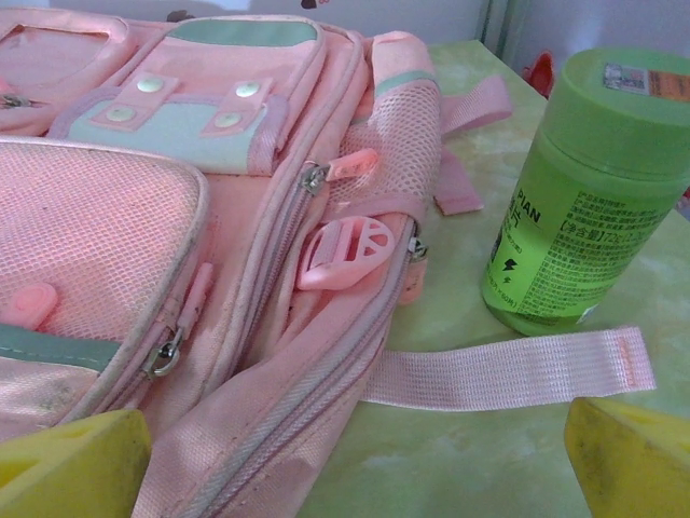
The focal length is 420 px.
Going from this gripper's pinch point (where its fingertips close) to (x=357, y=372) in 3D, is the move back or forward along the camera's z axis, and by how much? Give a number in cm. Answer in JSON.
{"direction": "forward", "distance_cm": 4.8}

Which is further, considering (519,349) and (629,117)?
(519,349)

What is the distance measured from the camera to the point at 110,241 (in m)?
0.151

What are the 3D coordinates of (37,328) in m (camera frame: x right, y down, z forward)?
(-0.097, 0.021, 0.129)

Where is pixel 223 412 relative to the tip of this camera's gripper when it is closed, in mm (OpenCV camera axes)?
(-38, 8, 27)

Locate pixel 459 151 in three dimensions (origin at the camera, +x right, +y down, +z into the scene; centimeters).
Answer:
(7.7, -7.4, 28.9)

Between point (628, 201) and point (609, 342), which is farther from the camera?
point (609, 342)

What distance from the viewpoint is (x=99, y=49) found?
287 millimetres

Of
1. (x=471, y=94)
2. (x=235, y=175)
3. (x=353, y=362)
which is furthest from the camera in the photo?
(x=471, y=94)

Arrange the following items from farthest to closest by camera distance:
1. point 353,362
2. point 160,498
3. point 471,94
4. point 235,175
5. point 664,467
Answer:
1. point 471,94
2. point 235,175
3. point 353,362
4. point 160,498
5. point 664,467

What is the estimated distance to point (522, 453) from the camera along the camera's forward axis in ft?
0.507

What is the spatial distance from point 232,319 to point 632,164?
133mm

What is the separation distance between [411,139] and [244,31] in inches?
6.82

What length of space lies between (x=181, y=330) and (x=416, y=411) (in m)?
0.094

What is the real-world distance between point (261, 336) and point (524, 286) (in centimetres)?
10.6

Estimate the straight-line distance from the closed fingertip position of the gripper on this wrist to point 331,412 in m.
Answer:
0.046

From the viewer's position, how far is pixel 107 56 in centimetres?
27.6

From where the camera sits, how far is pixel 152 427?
0.416 ft

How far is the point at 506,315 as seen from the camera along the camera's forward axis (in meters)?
0.187

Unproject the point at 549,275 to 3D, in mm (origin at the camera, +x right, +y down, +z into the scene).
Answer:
(77, 6, 159)

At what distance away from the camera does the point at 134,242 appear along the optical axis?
0.151 meters

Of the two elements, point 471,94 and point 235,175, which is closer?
point 235,175

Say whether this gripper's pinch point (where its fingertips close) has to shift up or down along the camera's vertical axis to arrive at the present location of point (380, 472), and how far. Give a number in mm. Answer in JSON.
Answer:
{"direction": "down", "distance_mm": 40}

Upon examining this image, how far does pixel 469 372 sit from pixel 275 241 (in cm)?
9.6

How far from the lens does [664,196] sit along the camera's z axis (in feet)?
0.410

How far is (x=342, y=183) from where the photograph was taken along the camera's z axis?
0.193m

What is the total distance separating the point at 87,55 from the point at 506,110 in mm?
277
